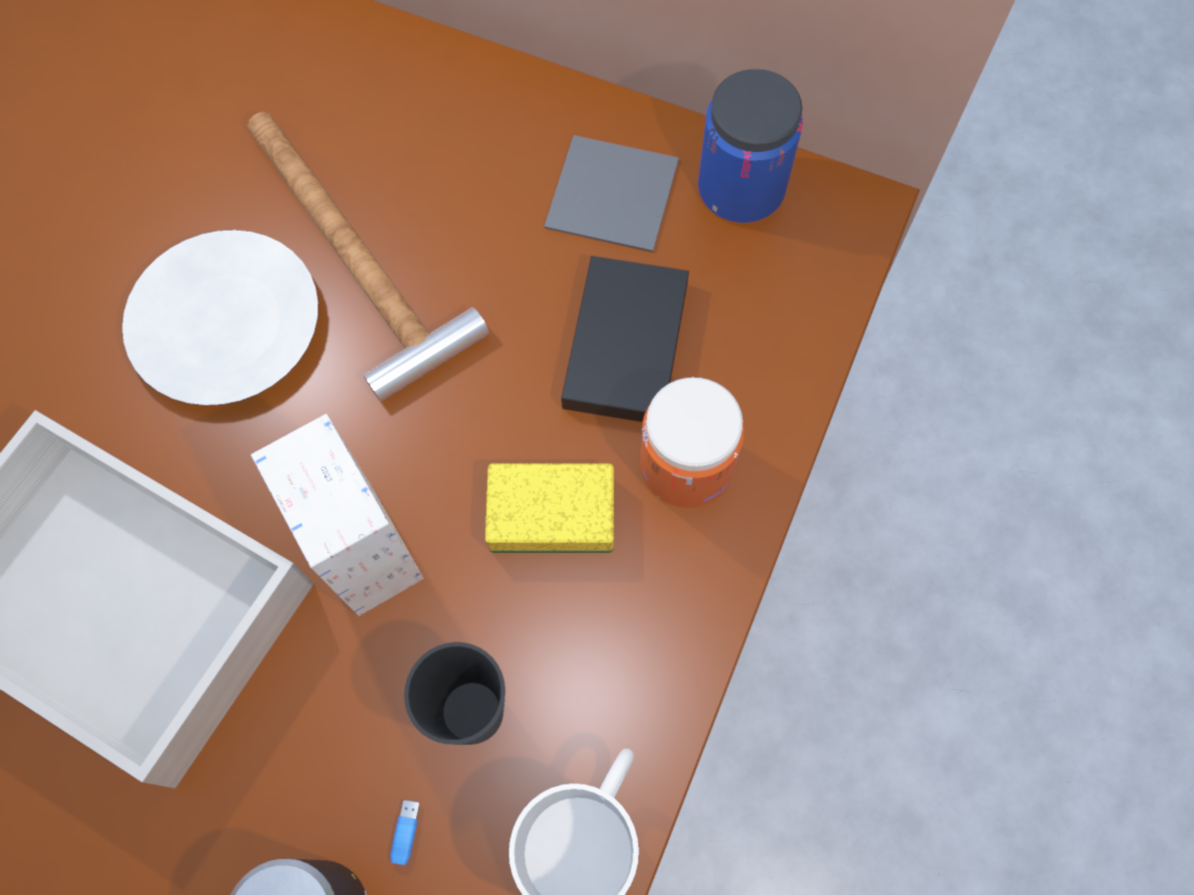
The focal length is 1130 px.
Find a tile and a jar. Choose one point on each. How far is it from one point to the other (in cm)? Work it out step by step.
Tile: pixel (612, 193), depth ≈ 103.6 cm
Jar: pixel (749, 145), depth ≈ 91.9 cm
Offset in the image plane ≈ 11.0 cm
Depth offset = 103.6 - 91.9 = 11.7 cm
Distance = √(offset in the image plane² + depth offset²) = √(11.0² + 11.7²) = 16.1 cm
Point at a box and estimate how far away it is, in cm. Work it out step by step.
Pixel: (336, 516)
Edges: (296, 540), (375, 495)
Span in pixels = √((375 - 296)² + (540 - 495)²) = 91 px
True span ≈ 6.0 cm
Depth = focal length · true span / span in pixels = 1130 · 6.0 / 91 = 74.5 cm
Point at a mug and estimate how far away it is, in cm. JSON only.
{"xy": [576, 839], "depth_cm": 84.1}
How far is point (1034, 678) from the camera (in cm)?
149.4
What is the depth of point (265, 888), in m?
0.733
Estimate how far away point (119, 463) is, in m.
0.885
